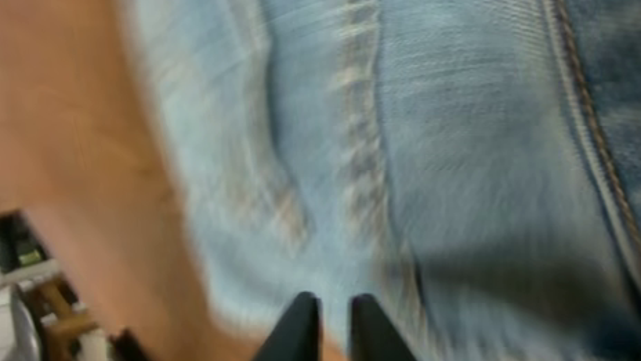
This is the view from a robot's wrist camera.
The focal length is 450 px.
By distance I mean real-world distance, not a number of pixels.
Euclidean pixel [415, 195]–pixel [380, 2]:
8cm
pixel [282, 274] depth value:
25cm
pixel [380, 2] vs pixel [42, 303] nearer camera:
Pixel [380, 2]
